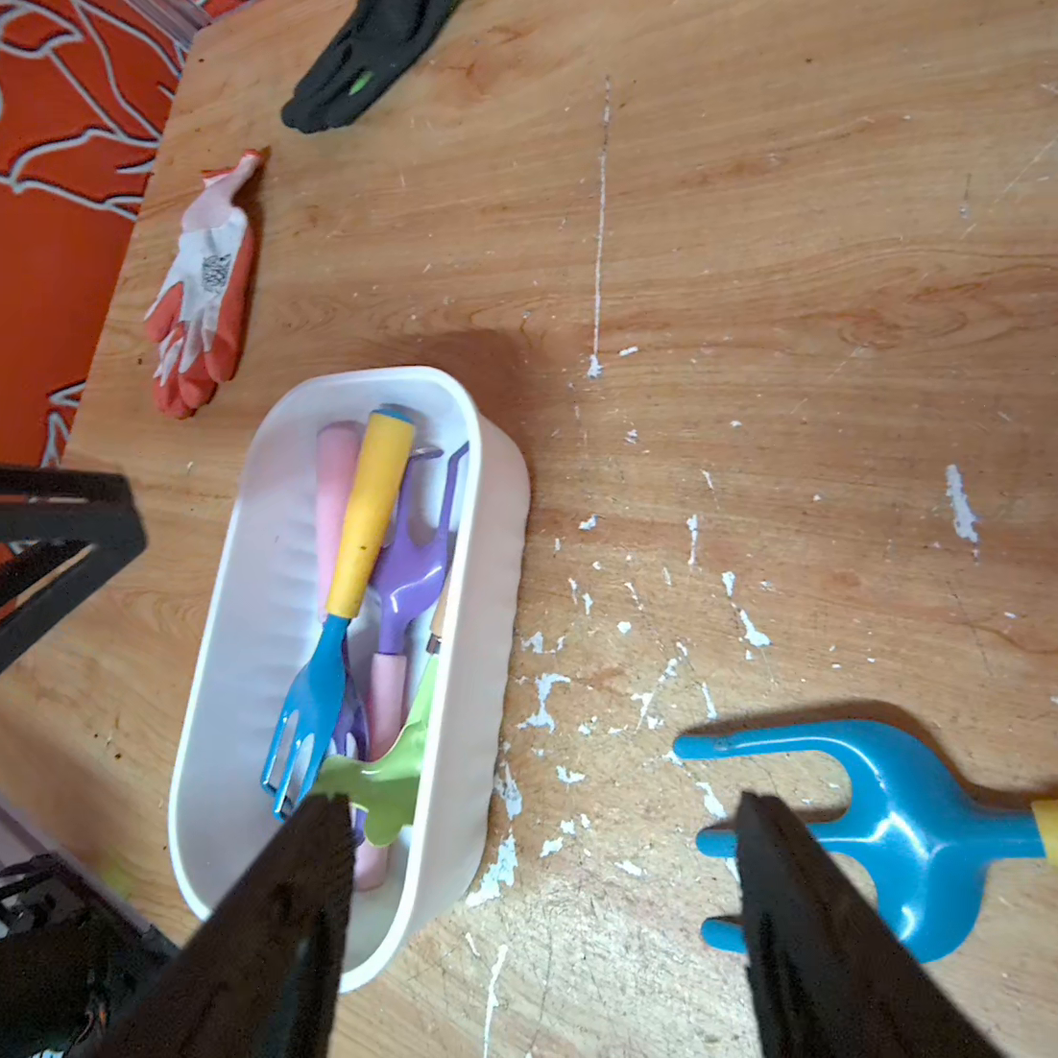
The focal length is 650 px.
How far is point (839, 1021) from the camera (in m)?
0.060
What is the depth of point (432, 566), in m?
0.333
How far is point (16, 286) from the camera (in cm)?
61.4
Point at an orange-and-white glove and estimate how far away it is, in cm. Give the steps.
Location: (201, 307)
Opposite edges: (182, 418), (214, 171)
Apparent span = √((214 − 182)² + (418 − 171)²) = 249 px
Real span ≈ 20.3 cm
Distance from the camera = focal length × real span ÷ apparent span = 650 × 20.3 ÷ 249 = 53.0 cm
